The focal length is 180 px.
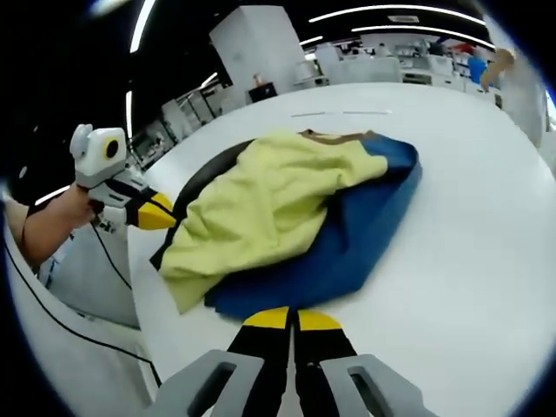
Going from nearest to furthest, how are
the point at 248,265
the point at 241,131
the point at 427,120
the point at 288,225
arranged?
the point at 248,265, the point at 288,225, the point at 427,120, the point at 241,131

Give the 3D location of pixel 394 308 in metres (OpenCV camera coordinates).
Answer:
(0.069, 0.055, 0.094)

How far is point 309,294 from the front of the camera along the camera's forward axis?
11.1cm

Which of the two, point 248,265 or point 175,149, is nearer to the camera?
point 248,265

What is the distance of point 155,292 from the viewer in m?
0.18

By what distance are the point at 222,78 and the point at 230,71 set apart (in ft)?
1.05

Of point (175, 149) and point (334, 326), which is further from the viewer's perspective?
point (175, 149)

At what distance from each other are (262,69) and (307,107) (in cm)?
264.4

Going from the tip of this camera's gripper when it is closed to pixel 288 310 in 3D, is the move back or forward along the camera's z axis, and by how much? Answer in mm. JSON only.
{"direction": "back", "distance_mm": 25}

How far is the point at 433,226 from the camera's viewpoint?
0.389ft

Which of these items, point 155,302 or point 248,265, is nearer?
point 248,265

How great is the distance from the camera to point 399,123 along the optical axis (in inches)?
10.21

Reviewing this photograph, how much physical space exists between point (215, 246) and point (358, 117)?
371 mm

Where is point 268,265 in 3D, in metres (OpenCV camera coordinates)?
(-0.015, 0.036, 0.148)

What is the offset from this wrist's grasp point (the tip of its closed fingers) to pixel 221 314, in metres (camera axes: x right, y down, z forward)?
(-0.065, 0.022, 0.005)

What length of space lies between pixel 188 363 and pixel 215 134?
904mm

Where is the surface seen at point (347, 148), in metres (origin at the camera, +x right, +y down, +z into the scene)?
(0.083, -0.101, 0.228)

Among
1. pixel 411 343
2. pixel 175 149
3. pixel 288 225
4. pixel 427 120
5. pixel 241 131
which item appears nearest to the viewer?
pixel 411 343

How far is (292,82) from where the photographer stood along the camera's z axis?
228.2 cm

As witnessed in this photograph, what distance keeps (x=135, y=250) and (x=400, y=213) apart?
1.453 feet

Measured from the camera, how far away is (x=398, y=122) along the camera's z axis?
26.3 centimetres

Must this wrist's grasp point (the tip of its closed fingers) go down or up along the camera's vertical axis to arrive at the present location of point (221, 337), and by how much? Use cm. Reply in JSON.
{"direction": "down", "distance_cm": 3.5}

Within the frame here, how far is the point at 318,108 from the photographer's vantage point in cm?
47.5

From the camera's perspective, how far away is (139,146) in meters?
3.80

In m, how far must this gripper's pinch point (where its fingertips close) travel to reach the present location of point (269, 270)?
0.03

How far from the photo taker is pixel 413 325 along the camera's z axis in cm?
8.0

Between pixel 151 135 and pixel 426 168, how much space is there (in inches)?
239.07
